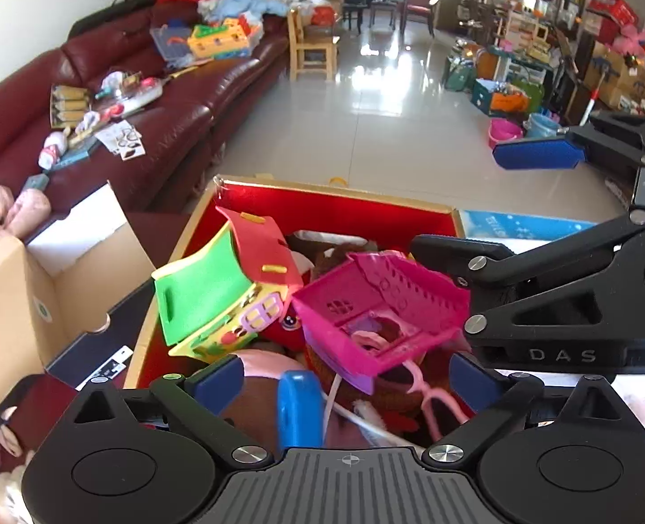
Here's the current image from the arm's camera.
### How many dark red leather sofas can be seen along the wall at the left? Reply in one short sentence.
There is one dark red leather sofa along the wall.

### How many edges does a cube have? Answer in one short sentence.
A cube has twelve edges.

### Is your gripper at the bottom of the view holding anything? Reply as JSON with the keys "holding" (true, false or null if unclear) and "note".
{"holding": null, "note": "The jaws are open above a box of toys, and it is unclear whether they are touching anything."}

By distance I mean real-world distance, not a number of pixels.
### how far away is point (177, 30) from point (383, 117)
1.45 m

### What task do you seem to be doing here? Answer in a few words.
Sorting or tidying toys

